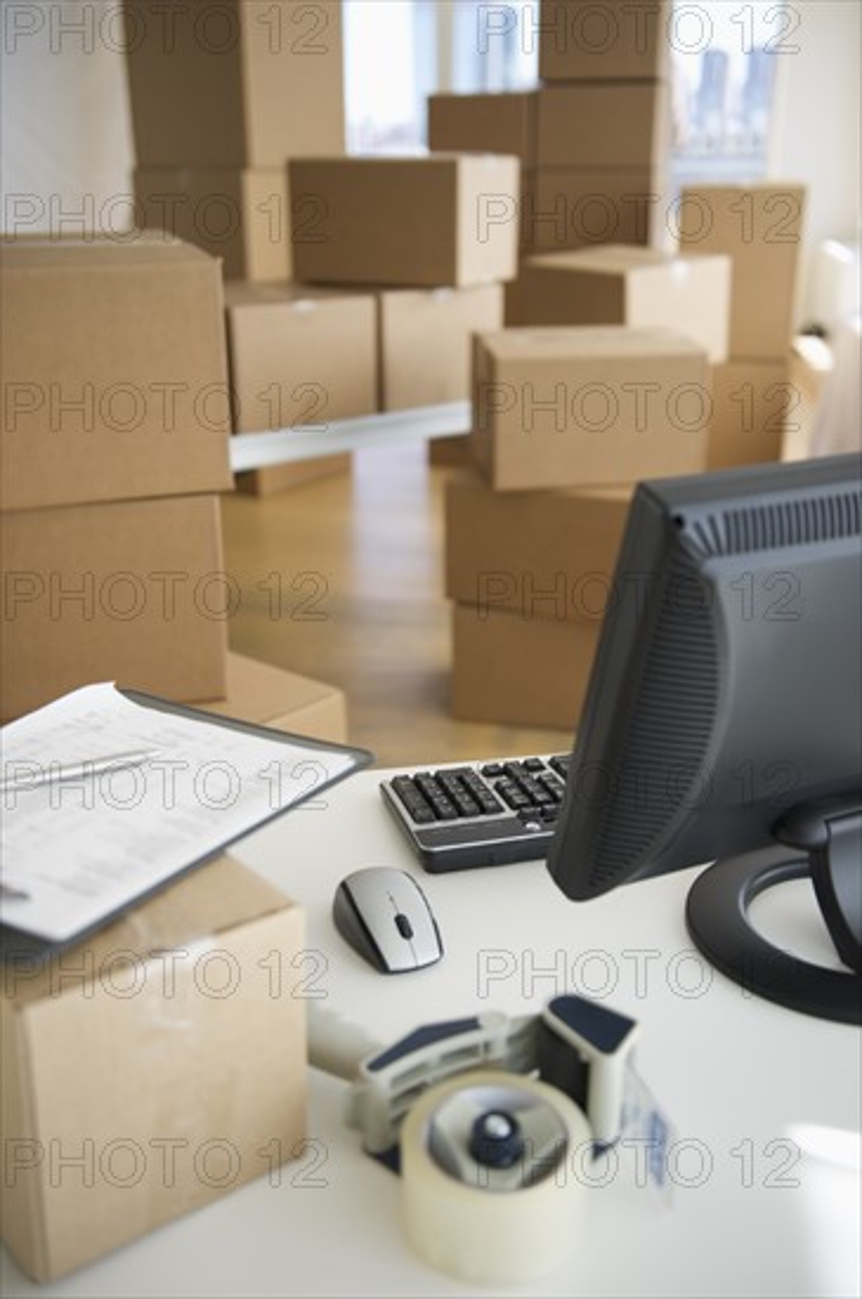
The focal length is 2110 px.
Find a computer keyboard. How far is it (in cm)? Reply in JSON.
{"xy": [478, 811], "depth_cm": 208.0}
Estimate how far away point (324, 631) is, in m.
3.88
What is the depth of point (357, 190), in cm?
368.7
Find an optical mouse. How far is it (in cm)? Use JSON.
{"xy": [386, 919], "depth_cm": 195.2}
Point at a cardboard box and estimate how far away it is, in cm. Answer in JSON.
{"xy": [589, 407], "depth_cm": 335.9}
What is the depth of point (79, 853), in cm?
180.2
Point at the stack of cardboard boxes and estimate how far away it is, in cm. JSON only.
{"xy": [556, 501], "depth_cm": 338.7}
